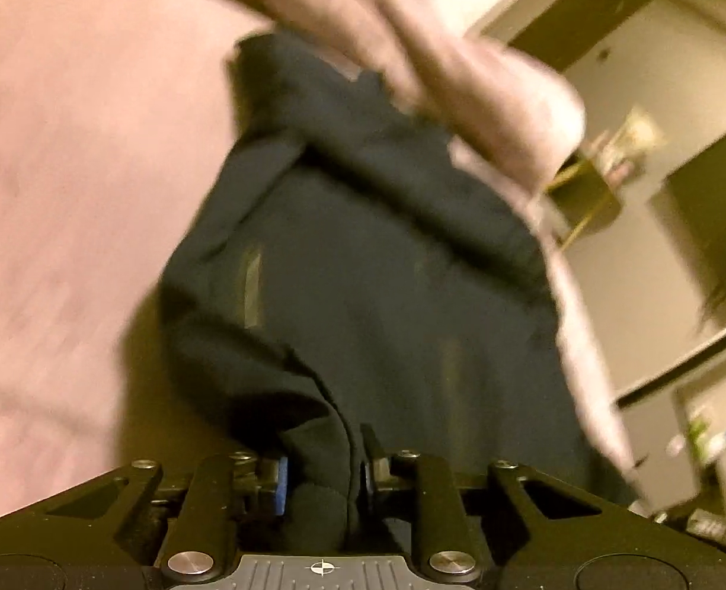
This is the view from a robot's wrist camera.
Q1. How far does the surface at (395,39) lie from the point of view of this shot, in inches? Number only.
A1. 28.3

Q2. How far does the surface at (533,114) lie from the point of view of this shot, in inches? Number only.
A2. 32.0

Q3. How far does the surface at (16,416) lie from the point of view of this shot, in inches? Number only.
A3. 5.7

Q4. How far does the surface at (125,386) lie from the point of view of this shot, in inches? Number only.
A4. 7.5

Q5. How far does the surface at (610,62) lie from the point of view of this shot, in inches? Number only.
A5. 99.8

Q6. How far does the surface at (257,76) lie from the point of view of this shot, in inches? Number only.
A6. 16.1

